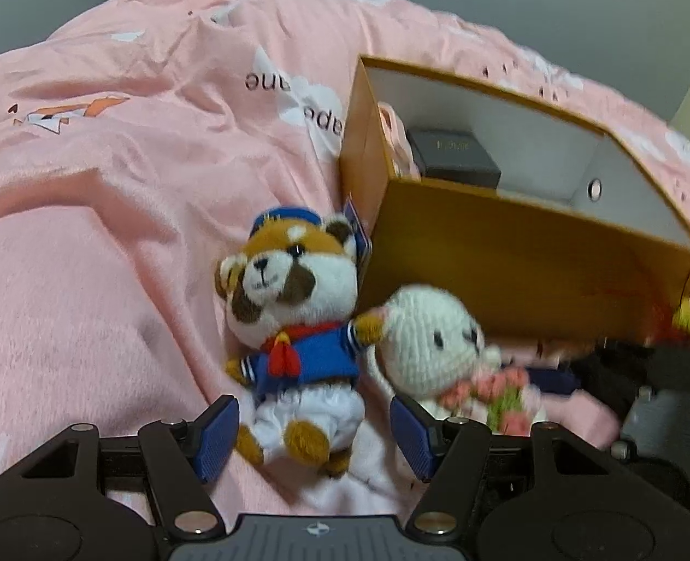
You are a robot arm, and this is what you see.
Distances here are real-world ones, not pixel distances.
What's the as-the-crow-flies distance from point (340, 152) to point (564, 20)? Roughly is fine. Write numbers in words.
two thousand ninety-eight millimetres
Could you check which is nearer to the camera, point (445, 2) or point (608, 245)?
point (608, 245)
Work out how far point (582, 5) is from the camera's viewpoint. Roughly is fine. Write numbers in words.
one thousand five hundred two millimetres
